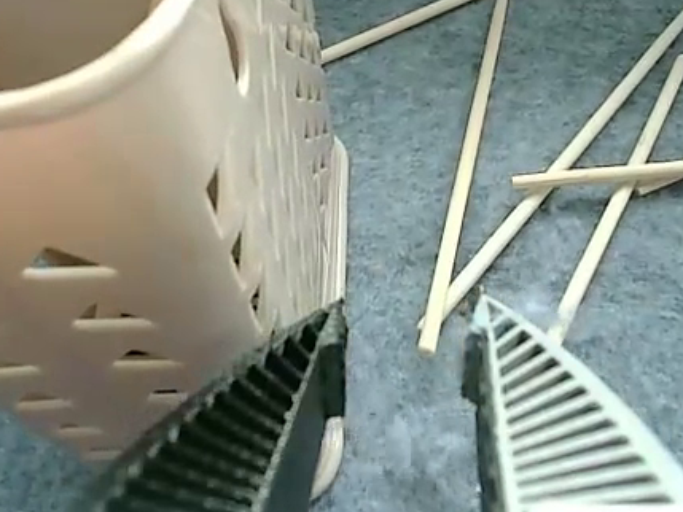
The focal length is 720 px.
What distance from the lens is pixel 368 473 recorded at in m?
0.211

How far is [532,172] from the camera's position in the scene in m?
0.270

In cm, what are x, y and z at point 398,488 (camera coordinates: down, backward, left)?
(6.5, -20.9, -1.6)

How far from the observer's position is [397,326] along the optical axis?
23.8 centimetres

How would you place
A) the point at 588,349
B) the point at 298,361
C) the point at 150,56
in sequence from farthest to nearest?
1. the point at 588,349
2. the point at 298,361
3. the point at 150,56

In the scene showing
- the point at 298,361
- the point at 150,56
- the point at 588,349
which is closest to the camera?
the point at 150,56

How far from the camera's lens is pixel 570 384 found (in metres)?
0.107

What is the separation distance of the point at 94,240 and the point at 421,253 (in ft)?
0.520

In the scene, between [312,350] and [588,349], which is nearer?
[312,350]

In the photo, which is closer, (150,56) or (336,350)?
(150,56)

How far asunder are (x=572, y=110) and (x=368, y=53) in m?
0.088

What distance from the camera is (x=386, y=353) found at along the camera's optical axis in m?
0.233

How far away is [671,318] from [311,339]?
151 mm

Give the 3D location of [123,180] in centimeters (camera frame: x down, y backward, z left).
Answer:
(-1.0, -9.5, 2.8)

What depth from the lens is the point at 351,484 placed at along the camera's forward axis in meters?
0.209

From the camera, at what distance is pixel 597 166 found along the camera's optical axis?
0.272m

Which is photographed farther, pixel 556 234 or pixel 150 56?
pixel 556 234

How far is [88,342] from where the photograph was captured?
0.132 metres

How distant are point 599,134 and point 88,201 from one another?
0.756ft

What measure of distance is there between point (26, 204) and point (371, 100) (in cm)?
20.5

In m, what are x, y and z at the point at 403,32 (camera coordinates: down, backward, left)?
(-0.098, -0.310, -0.027)

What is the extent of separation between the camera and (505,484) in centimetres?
9.0

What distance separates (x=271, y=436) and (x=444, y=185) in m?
0.177
